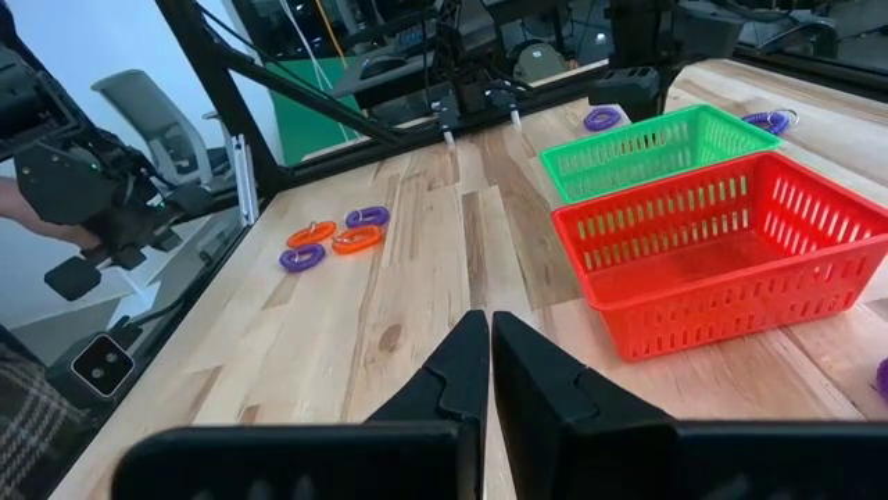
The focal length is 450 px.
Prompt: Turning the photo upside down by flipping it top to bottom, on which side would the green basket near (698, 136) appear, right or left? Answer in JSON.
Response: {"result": "right"}

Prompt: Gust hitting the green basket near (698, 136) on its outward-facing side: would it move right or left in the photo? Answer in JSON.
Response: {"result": "left"}

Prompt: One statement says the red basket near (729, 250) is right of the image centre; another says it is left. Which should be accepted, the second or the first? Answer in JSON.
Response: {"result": "the first"}

